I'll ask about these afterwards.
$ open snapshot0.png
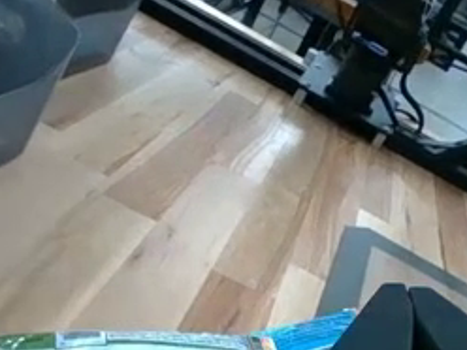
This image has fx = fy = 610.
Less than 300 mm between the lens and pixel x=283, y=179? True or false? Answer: false
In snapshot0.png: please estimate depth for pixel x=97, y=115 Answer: 513 mm
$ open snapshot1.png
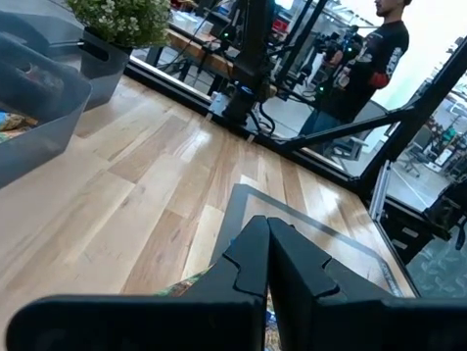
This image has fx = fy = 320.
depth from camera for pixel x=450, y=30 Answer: 3120 mm
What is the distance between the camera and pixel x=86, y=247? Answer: 284 mm
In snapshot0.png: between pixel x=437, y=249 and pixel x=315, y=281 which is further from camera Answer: pixel x=437, y=249
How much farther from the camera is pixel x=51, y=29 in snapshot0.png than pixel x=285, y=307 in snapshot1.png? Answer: 331 mm
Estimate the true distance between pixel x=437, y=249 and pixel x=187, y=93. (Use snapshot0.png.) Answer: 293 mm
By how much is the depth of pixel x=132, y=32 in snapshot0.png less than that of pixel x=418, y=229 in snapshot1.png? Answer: 173 mm
